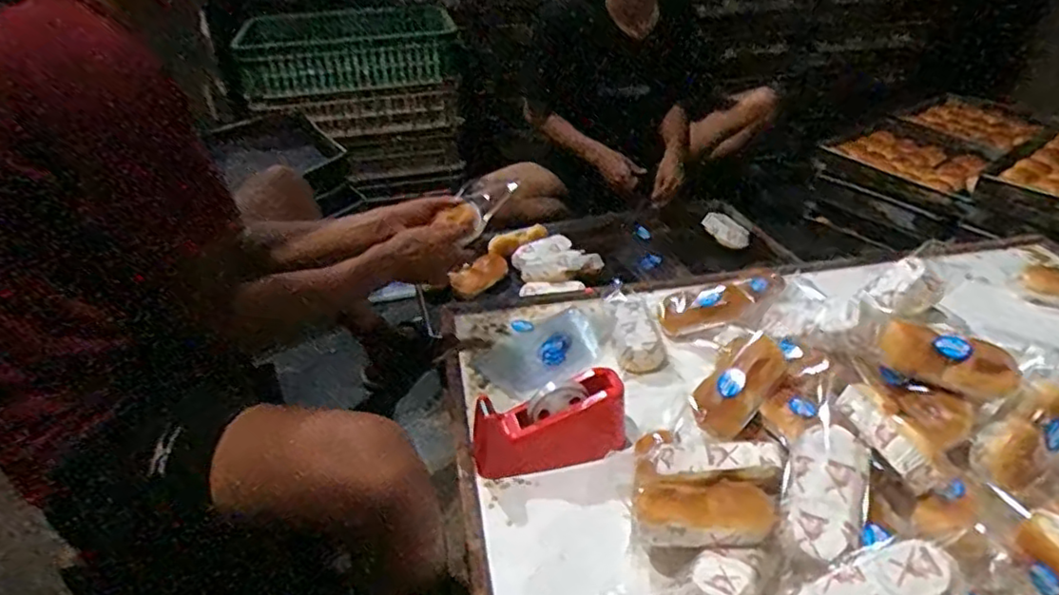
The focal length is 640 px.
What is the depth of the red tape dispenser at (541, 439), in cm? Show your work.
Endpoints: (472, 444), (624, 407)
Actual size: about 20.4 cm
Size in the image = sqrt((624 - 472)^2 + (444 - 407)^2) = 156 px
Distance from the camera = focal length * actual size / size in the image = 640 * 20.4 / 156 = 83.7 cm
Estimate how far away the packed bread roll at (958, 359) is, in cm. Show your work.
Endpoints: (878, 336), (1020, 383)
Actual size: about 17.6 cm
Size in the image = sqrt((1020 - 878)^2 + (383 - 336)^2) = 150 px
Distance from the camera = focal length * actual size / size in the image = 640 * 17.6 / 150 = 75.1 cm
